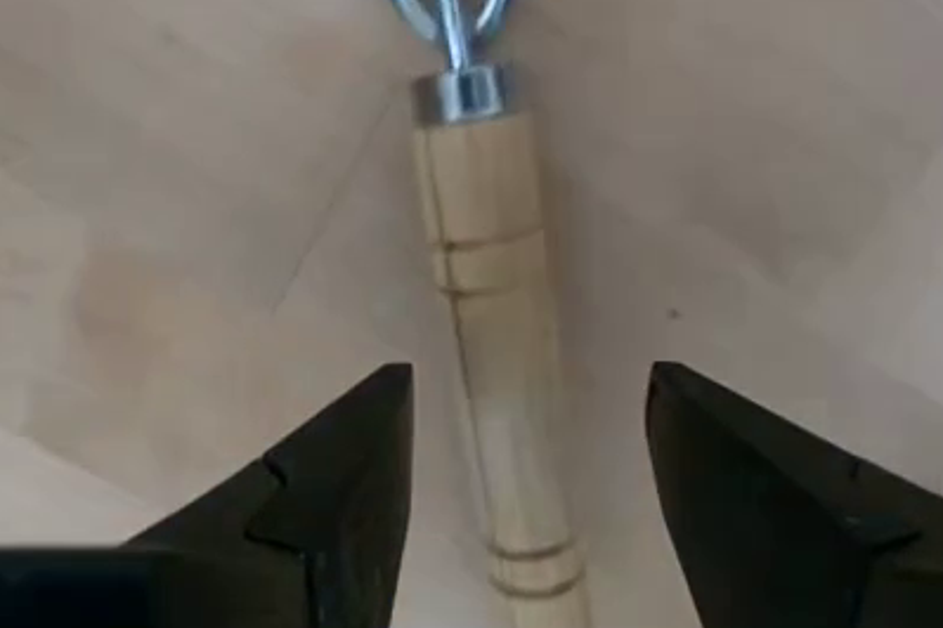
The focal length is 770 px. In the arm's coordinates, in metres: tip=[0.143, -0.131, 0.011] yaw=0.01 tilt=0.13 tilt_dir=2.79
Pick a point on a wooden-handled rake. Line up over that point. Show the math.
Wooden-handled rake: pixel (485, 352)
Where the gripper would land: (527, 355)
Offset right in the picture ≈ -0.006 m
Offset up in the picture ≈ 0.000 m
Picture right, in the arm's axes = (cos(yaw), sin(yaw)) = (cos(0.01), sin(0.01)) = (1.000, 0.010)
Picture up, in the arm's axes = (-sin(yaw), cos(yaw)) = (-0.010, 1.000)
Move = offset right × picture right + offset up × picture up = -0.006 × (1.000, 0.010) + 0.000 × (-0.010, 1.000) = (-0.006, 0.000) m
Target = tip + move = (0.143, -0.131) + (-0.006, 0.000) = (0.137, -0.131) m
Distance to move = √((-0.006)² + 0.000²) = 0.006 m
Lined up before the move (within 0.02 m)? 0.006 < 0.02, so yes
